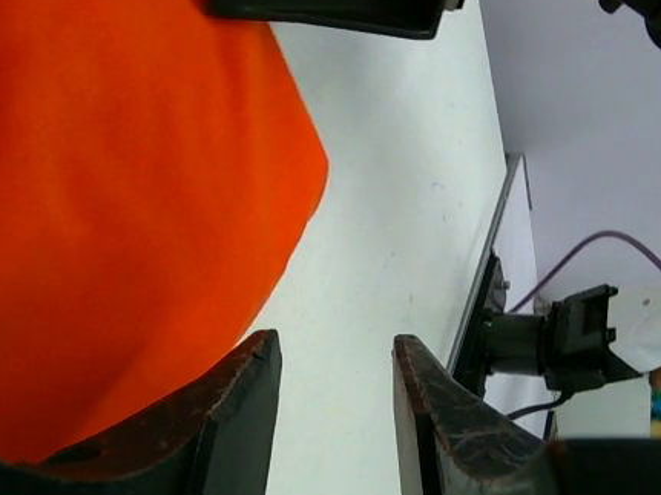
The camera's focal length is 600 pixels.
Prompt: Pick the farther one: point column 169, row 337 or the orange cloth near column 46, row 166.
Response: point column 169, row 337

Prompt: Pick the farther one: point column 157, row 284 or point column 57, row 195.
Response: point column 157, row 284

Prompt: Pick the farther one: point column 177, row 492 or point column 416, row 376.
Response: point column 416, row 376

Prompt: Pick the farther one: point column 279, row 25 or point column 243, row 452.
Response: point column 279, row 25

Prompt: Tell me the distance between point column 169, row 337 and the orange cloth near column 46, row 166.
Response: 65 millimeters

Prompt: What's the straight distance from point column 243, row 452 over to point column 157, row 284?
Response: 93 millimeters

